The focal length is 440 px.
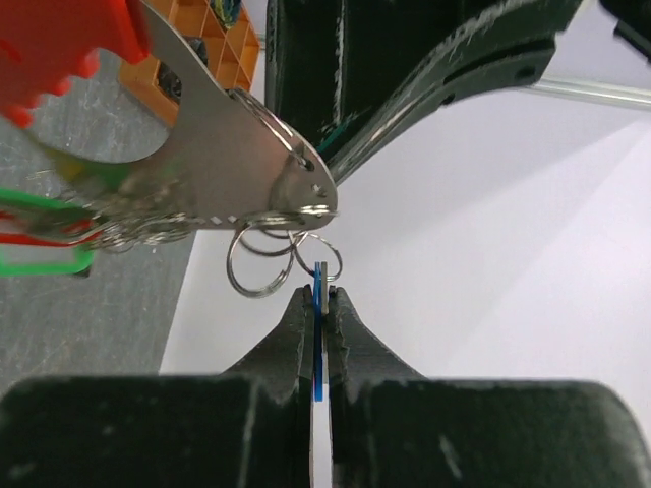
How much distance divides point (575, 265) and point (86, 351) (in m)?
0.863

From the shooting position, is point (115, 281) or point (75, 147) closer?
point (75, 147)

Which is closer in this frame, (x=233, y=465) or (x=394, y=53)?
(x=233, y=465)

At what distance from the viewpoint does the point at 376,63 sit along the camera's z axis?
0.148 metres

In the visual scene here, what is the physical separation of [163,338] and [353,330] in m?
0.796

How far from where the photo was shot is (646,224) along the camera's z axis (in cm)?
87.0

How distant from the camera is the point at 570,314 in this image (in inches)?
33.12

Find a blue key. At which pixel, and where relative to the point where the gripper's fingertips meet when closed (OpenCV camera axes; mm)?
(316,305), offset (-2, 0, -25)

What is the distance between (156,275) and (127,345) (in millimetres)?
122

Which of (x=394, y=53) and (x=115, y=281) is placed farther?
(x=115, y=281)

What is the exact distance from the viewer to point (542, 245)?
2.860 feet

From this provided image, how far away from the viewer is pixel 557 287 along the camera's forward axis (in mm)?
853

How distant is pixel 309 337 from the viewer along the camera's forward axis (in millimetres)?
102

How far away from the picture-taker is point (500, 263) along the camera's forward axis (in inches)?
34.17

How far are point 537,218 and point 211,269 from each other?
26.32 inches

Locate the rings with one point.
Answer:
(261, 265)

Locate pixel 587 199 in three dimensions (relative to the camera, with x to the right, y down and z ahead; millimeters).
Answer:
(532, -90, 886)

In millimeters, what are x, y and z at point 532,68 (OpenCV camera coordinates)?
(78, -66, 165)

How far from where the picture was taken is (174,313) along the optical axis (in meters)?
0.848
